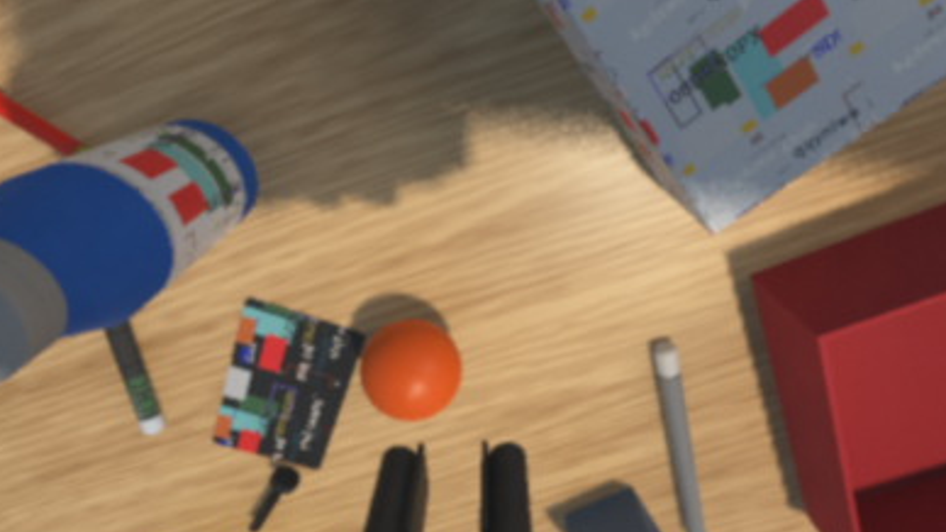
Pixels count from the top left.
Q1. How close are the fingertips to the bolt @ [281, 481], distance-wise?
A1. 7.3 inches.

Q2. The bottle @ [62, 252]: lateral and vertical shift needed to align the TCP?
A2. Left: 3.5 inches, up: 1.6 inches.

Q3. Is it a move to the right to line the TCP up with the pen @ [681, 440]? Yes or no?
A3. Yes.

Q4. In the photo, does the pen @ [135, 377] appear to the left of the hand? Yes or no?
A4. Yes.

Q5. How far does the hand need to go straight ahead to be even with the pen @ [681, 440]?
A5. 4.7 inches.

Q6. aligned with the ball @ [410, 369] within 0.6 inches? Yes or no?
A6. No.

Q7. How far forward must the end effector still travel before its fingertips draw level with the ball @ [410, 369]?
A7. 3.4 inches.

